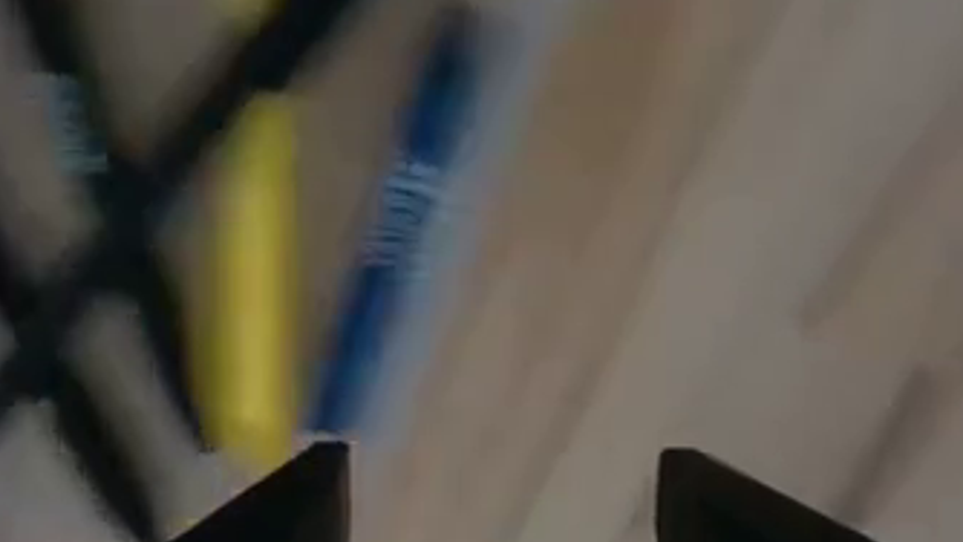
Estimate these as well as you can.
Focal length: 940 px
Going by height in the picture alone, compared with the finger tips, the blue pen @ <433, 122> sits higher.
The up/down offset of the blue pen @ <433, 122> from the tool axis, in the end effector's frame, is 0.03 m up.
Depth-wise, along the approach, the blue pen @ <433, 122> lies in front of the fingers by 0.07 m.
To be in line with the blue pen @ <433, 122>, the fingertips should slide 0.01 m to the left.
